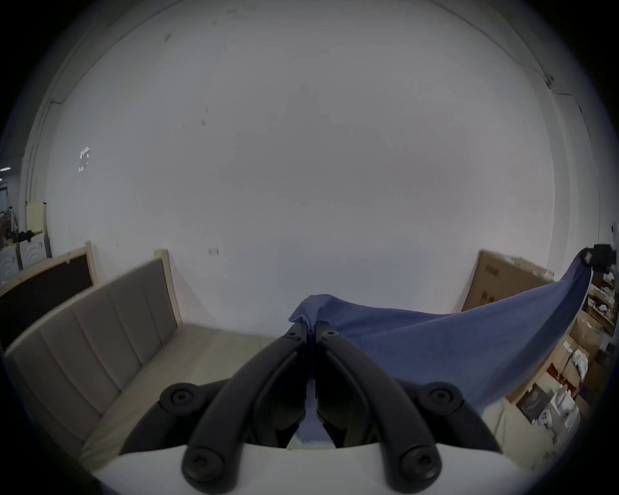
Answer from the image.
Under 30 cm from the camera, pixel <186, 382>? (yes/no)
No.
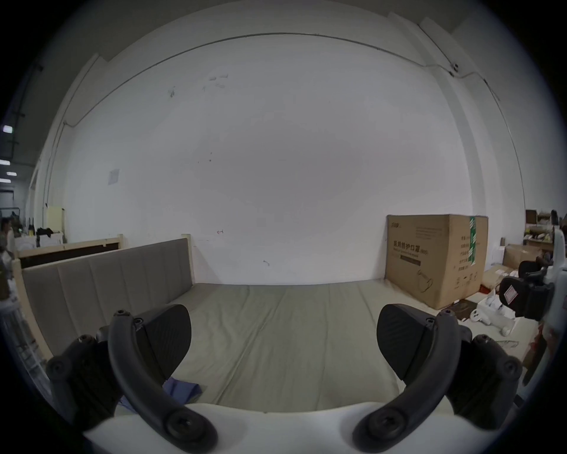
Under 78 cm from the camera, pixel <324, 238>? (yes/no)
No.
